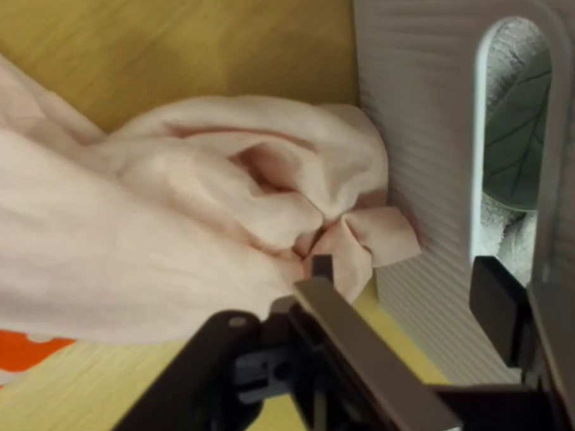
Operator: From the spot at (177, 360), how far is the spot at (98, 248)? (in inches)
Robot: around 4.0 in
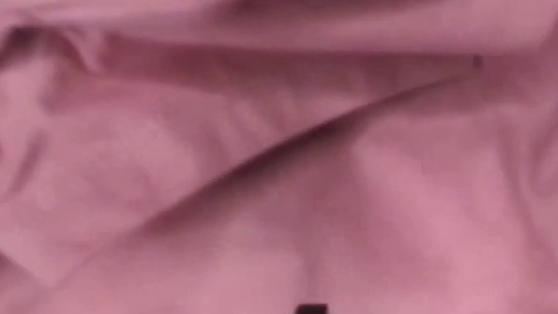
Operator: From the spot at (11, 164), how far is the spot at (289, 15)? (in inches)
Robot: around 2.9 in
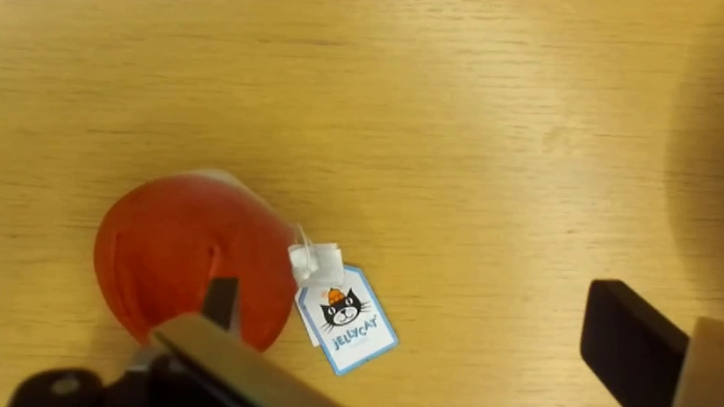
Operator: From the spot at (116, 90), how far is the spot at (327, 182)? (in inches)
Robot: around 4.1 in
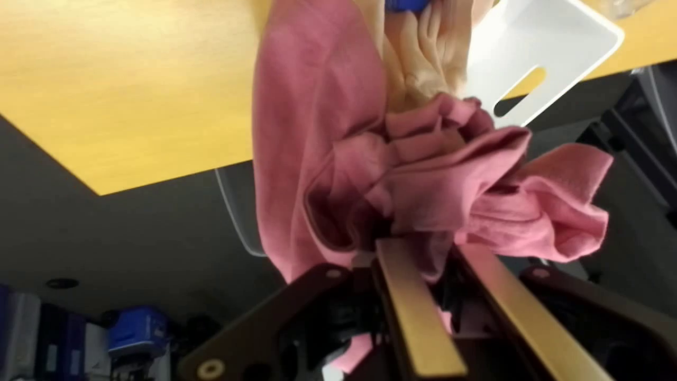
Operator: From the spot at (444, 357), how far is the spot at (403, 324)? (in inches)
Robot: around 0.6 in
